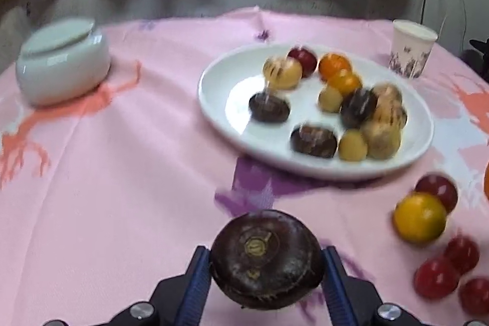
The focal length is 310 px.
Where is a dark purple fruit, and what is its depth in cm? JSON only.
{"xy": [268, 264], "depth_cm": 10.5}
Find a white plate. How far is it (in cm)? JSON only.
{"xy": [232, 79], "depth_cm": 34.8}
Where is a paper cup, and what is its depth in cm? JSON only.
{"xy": [412, 41], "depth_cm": 37.1}
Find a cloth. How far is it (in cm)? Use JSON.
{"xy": [38, 216], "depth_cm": 20.0}
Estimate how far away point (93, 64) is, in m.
0.324
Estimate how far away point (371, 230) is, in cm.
22.5
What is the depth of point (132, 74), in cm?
36.9
